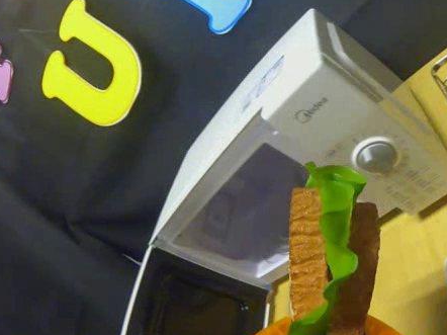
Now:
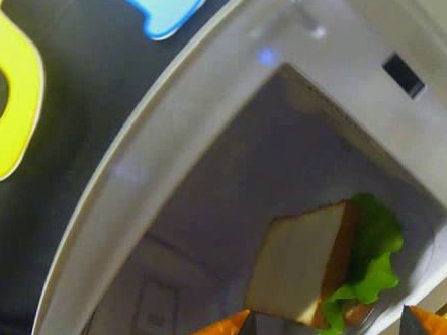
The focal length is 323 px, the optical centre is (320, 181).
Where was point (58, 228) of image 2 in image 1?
[150, 153]
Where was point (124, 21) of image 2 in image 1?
[193, 20]
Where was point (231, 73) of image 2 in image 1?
[242, 147]
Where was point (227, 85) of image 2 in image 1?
[241, 150]
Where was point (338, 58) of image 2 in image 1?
[279, 141]
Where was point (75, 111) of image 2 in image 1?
[163, 81]
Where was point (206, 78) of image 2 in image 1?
[234, 148]
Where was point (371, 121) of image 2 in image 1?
[297, 159]
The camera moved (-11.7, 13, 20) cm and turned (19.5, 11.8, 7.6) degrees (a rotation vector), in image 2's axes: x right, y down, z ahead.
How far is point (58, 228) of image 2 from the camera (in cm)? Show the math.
In image 1: (150, 153)
Lens distortion: too large to triangulate
Estimated depth ≈ 40.5 cm
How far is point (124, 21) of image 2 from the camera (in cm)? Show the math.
In image 1: (193, 20)
Lens distortion: too large to triangulate
Estimated depth ≈ 34.7 cm
